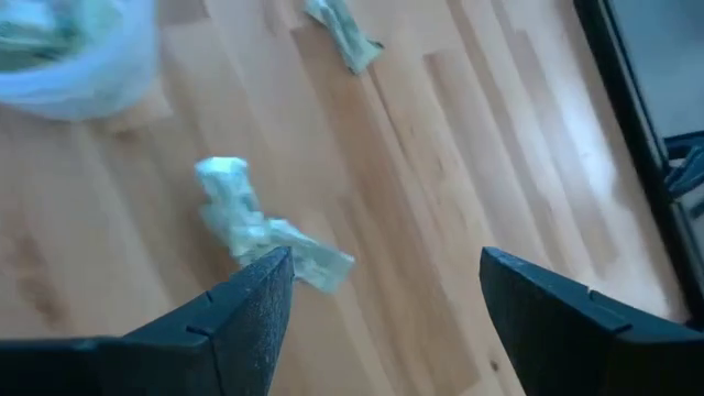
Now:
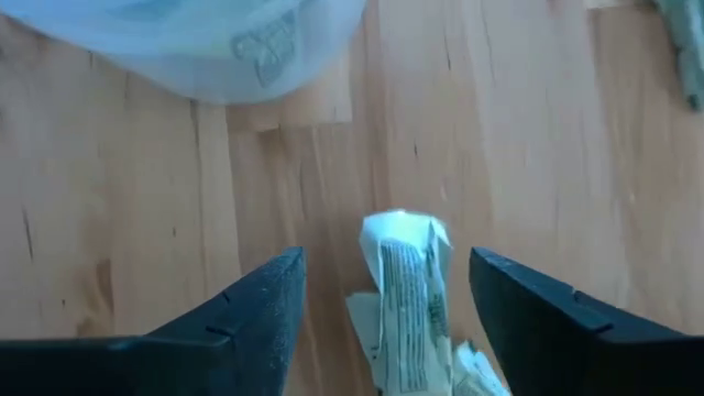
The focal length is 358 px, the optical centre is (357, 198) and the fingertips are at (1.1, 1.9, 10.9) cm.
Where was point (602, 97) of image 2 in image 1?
[309, 77]
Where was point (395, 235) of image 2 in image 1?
[215, 169]
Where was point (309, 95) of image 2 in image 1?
[140, 105]
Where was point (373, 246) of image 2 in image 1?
[204, 177]
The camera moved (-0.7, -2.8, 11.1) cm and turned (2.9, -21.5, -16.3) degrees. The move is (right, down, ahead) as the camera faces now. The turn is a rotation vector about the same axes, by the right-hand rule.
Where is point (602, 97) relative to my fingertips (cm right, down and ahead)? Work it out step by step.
Same point in image 1: (309, 77)
Lens distortion: small
Without the rotation = (309, 77) rotated by (-2.9, 21.5, 16.3) degrees = (478, 103)
Parallax in x = 478 - 602 = -124 px
Pixels from centre = 478 - 357 = 121 px
Depth = (focal length · move right - pixels from centre · move ahead) / parallax = (358 · (-0.7) - 121 · 11.1) / (-124) = (-250.6 - 1343.1) / (-124) = -1593.7 / (-124) = 12.9 cm
Right of the camera ≈ 9.0 cm
Down from the camera ≈ -3.7 cm
From the fingertips = (right, down, depth) - fingertips = (9.0, -3.7, 12.9) - (1.1, 1.9, 10.9) = (7.9, -5.6, 2.0) cm
Would closing now pinch that exact spot? no
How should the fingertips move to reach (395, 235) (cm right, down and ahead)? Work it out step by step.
Same point in image 1: (215, 169)
Lens distortion: small
Without the rotation = (215, 169) rotated by (-2.9, 21.5, 16.3) degrees = (365, 171)
Parallax in y = 171 - 235 = -64 px
Pixels from centre = 171 - 198 = -27 px
Depth = (focal length · move down - pixels from centre · move ahead) / parallax = (358 · (-2.8) - (-27) · 11.1) / (-64) = (-1002.4 - (-299.7)) / (-64) = -702.7 / (-64) = 11.0 cm
Right of the camera = (x - centre x) · depth / focal length = (395 - 357) · 11.0 / 358 = 1.2 cm
Down from the camera = (y - centre y) · depth / focal length = (235 - 198) · 11.0 / 358 = 1.1 cm
From the fingertips = (right, down, depth) - fingertips = (1.2, 1.1, 11.0) - (1.1, 1.9, 10.9) = (0.1, -0.8, 0.1) cm
Would closing now pinch that exact spot? yes
